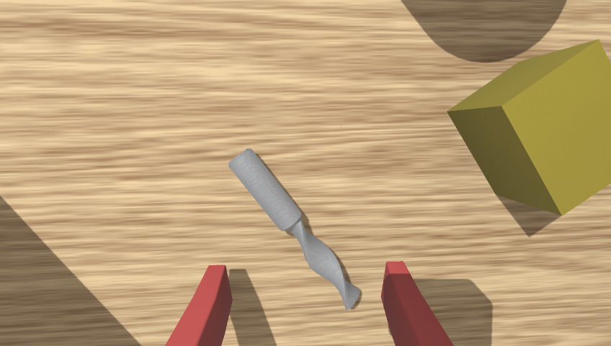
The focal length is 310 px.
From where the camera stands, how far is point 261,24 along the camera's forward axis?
12.8 centimetres

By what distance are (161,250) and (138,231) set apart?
0.01 meters

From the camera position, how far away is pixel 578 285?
6.12 inches

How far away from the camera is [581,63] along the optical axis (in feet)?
0.34

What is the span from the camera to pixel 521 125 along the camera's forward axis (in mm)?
104

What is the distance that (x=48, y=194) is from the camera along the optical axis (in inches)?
5.19

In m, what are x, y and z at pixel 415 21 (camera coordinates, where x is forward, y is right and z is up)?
(0.131, 0.047, 0.065)

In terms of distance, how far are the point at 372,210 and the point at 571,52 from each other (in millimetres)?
92

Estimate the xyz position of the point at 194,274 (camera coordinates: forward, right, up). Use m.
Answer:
(0.141, -0.051, -0.047)

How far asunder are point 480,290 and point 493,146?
0.08 metres

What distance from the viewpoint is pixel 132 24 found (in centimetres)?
12.4

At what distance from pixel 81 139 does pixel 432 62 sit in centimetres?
15.4

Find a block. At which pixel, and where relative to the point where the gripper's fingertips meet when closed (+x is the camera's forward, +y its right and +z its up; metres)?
(543,128), offset (-0.028, 0.081, 0.062)

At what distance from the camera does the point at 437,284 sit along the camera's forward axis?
150 mm

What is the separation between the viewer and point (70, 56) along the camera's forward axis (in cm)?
12.5

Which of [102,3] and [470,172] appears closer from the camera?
[102,3]
